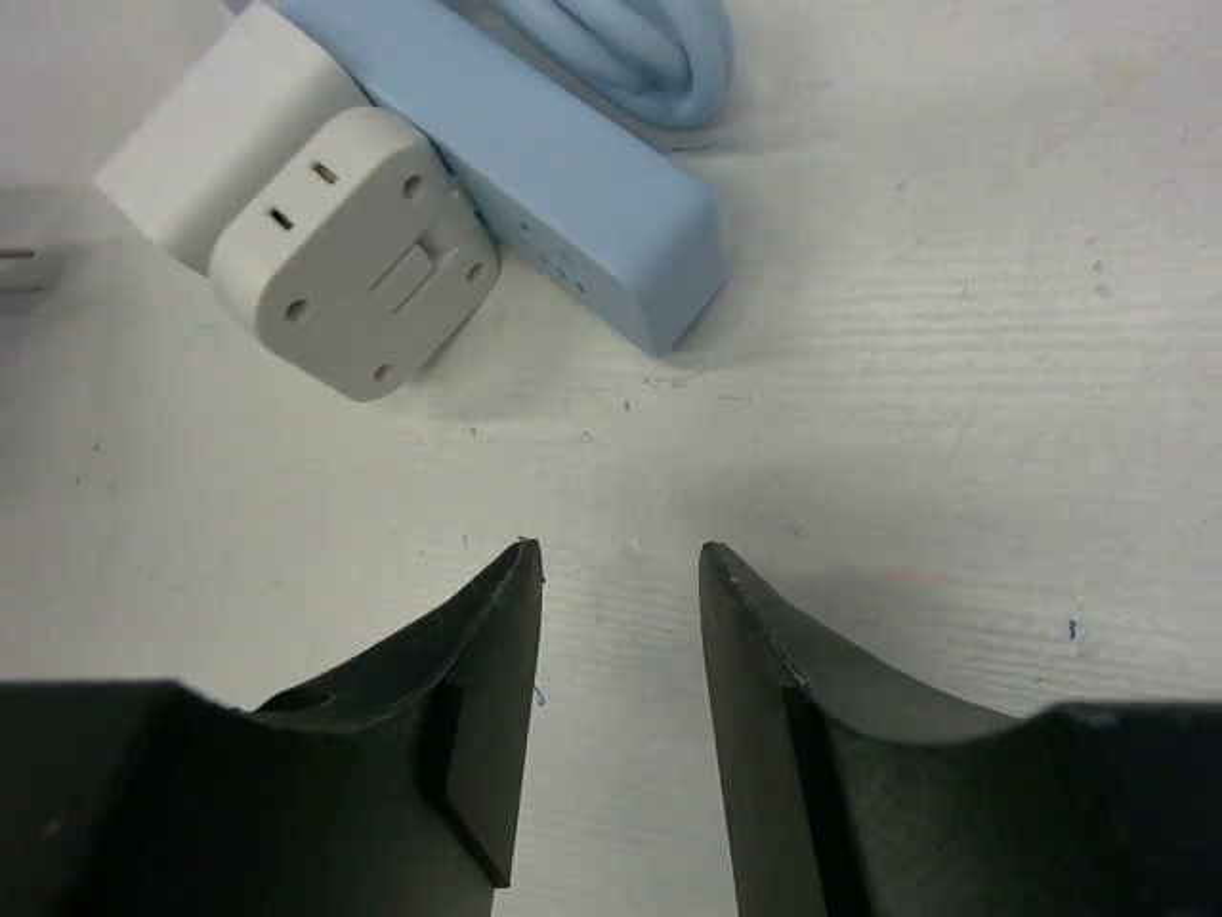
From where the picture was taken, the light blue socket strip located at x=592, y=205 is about 5.8 in away.
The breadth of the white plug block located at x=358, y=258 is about 2.1 in.
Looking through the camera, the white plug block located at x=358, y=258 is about 6.2 in away.
